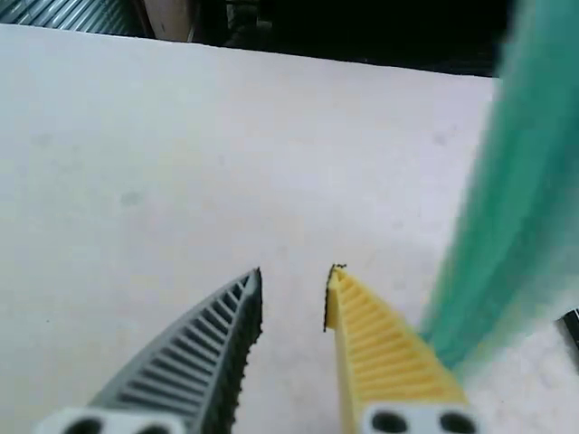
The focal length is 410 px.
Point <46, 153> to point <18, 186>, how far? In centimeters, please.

About 3.7 centimeters.

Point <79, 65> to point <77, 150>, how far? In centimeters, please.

About 12.5 centimeters.

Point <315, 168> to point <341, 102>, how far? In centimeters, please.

About 9.3 centimeters.

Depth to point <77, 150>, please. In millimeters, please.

Point <77, 150> sits about 332 millimeters away.

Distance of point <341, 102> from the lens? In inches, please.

About 15.3 inches.

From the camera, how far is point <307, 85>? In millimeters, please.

About 403 millimeters.

